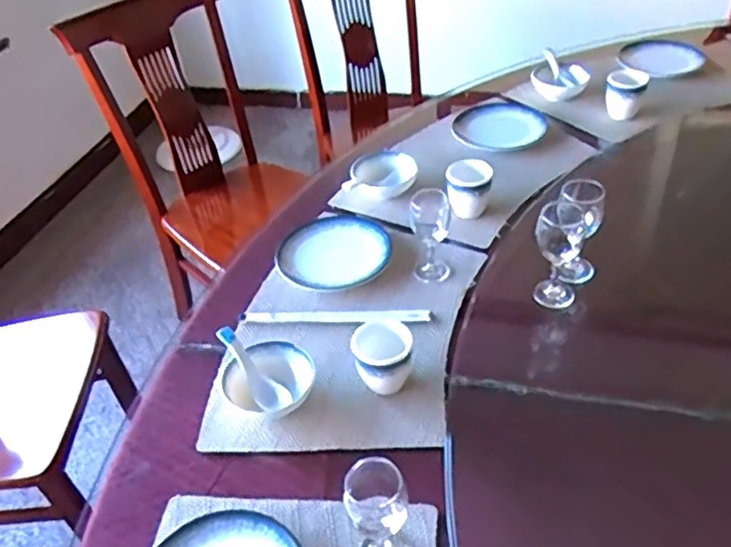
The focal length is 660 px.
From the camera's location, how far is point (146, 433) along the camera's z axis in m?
0.823

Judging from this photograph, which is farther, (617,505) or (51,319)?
(51,319)

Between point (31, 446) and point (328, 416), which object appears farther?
point (31, 446)

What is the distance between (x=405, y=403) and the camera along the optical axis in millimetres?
823

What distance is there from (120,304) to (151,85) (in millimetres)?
734

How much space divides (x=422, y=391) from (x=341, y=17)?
5.121 feet

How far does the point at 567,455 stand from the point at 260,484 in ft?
1.238

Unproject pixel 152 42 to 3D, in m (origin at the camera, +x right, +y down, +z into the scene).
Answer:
(-0.548, -0.596, 1.713)

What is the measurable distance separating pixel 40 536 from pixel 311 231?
3.561ft

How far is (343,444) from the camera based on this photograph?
0.792 metres

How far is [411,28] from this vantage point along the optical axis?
2.130 meters

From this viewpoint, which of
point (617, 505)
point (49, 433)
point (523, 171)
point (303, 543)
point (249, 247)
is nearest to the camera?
point (303, 543)

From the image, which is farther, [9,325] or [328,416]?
[9,325]

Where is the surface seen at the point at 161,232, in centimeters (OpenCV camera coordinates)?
(-56.3, -11.4, 183.9)

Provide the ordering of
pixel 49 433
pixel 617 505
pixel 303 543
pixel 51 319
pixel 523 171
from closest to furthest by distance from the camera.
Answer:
pixel 303 543, pixel 617 505, pixel 523 171, pixel 51 319, pixel 49 433

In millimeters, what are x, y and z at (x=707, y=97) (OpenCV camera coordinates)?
(664, -341, 1291)

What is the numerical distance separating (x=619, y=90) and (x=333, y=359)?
796mm

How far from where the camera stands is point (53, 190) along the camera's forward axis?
2.631 metres

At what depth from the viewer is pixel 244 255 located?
1071mm

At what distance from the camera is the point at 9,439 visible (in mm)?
1671

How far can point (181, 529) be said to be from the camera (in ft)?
2.302

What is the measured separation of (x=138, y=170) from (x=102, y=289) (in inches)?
23.81

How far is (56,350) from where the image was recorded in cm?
155.5
